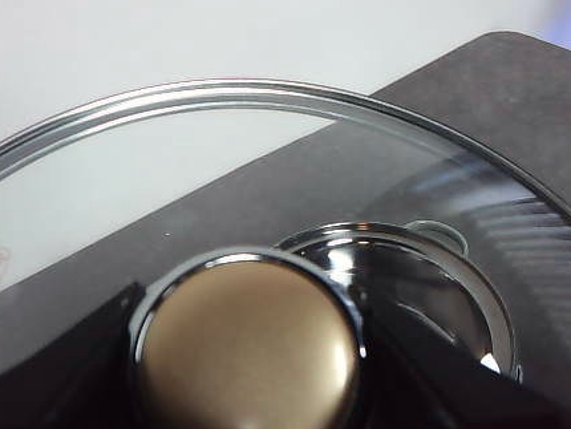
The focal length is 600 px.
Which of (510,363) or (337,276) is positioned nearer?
(510,363)

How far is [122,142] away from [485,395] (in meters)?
0.702

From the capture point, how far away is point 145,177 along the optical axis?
770 mm

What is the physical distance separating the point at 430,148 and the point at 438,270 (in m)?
0.374

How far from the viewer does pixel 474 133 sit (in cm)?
91.2

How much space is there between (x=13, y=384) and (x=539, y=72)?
106.8 centimetres

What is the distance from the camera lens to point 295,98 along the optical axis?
0.641ft

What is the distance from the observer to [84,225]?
0.741 metres

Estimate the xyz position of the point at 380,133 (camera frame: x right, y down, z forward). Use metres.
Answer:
(0.031, -0.027, 0.199)

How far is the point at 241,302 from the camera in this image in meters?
0.104

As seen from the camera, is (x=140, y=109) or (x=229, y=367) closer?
(x=229, y=367)

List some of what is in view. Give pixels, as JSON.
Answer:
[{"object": "glass lid", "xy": [142, 124]}]

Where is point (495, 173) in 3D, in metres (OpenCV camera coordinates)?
(0.064, -0.013, 0.190)

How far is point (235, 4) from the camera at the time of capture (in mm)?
754

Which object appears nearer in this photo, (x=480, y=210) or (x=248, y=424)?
(x=248, y=424)

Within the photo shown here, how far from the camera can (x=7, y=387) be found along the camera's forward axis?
0.090 meters

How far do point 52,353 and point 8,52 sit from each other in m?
0.606

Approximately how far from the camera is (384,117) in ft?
0.640
